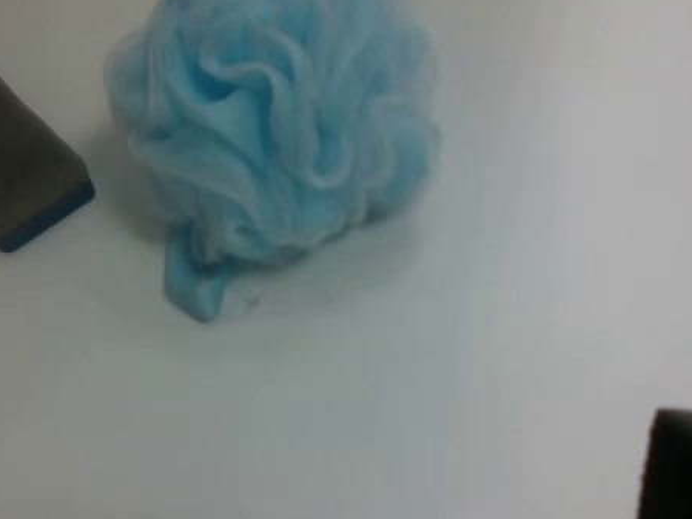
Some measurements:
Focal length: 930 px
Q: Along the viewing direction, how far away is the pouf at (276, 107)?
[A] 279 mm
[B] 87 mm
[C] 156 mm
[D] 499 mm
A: [A]
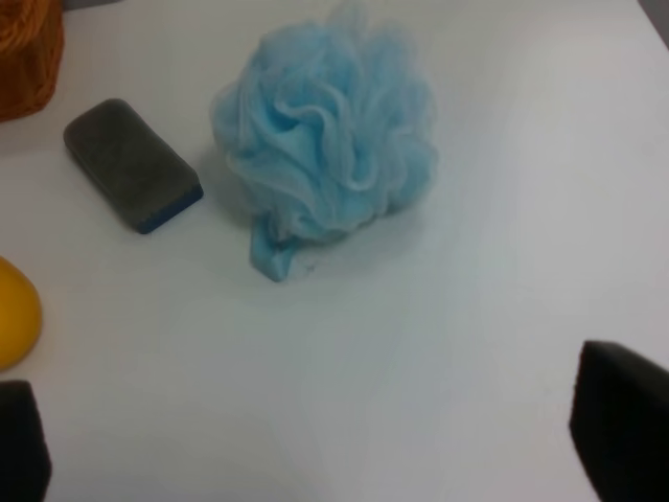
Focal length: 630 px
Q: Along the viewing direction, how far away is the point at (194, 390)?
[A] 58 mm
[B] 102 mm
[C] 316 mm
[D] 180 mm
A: [C]
